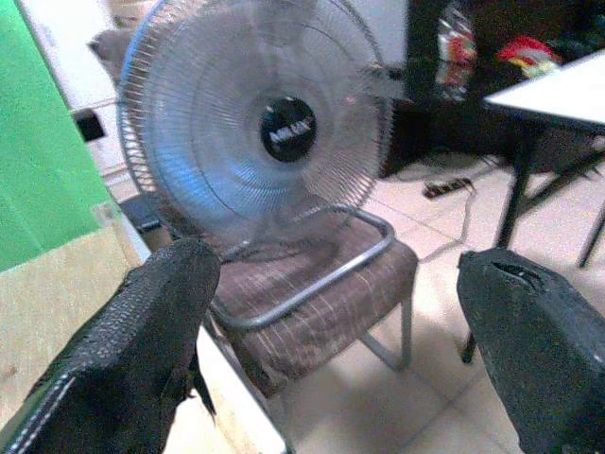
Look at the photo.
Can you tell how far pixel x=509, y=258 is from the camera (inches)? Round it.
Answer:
3 inches
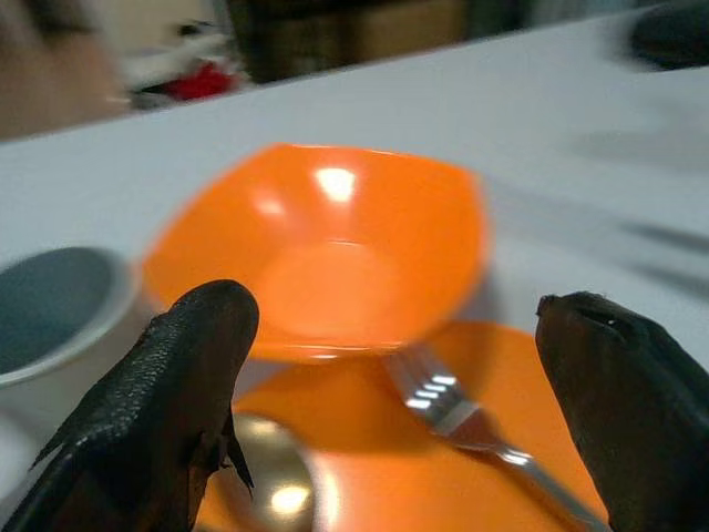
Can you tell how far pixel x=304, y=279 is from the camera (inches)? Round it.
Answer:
12 inches
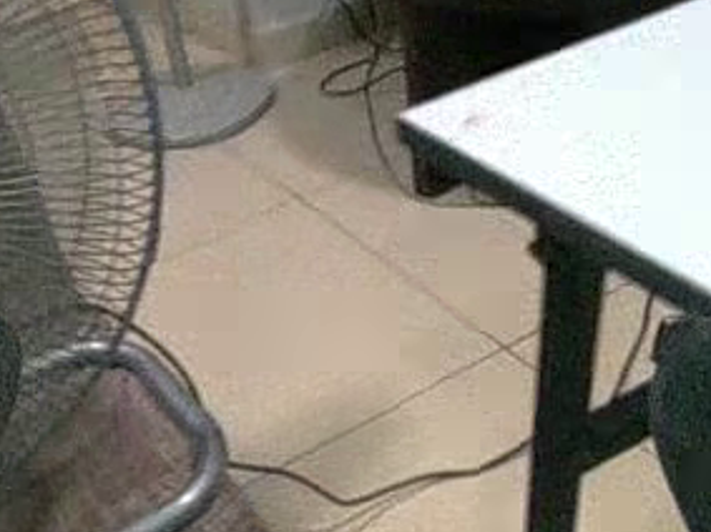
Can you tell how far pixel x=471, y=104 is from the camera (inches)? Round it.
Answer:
20 inches
